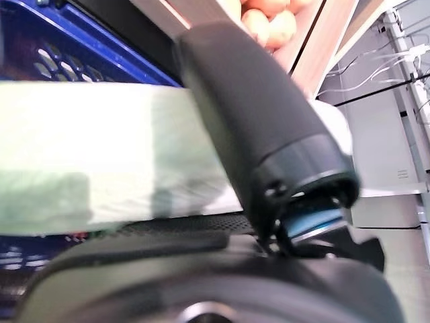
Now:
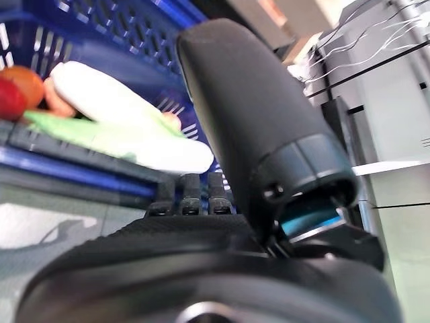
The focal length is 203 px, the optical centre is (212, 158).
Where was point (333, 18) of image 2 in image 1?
hidden
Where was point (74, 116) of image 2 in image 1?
hidden
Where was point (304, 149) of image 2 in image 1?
on the gripper
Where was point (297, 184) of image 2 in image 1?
on the gripper
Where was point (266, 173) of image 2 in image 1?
on the gripper
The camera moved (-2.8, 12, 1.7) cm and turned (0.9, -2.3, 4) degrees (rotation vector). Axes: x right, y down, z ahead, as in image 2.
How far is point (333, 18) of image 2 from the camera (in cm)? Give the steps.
Same point in image 1: hidden, so can't triangulate
Depth ≈ 29.6 cm
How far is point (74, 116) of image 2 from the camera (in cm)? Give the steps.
Same point in image 1: hidden, so can't triangulate
Depth ≈ 39.8 cm
